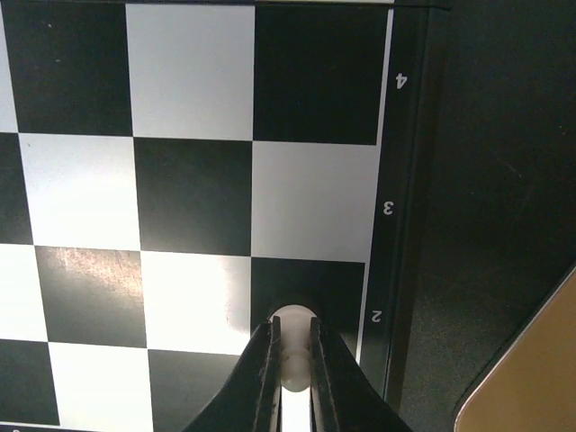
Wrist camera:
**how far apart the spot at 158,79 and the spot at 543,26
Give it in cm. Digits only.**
10.3

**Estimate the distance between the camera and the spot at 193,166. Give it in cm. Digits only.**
9.3

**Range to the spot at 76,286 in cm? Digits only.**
10.3

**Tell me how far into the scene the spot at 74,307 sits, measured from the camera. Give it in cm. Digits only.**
10.4

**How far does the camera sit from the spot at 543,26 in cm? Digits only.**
9.4

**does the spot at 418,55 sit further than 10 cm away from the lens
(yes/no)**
No.

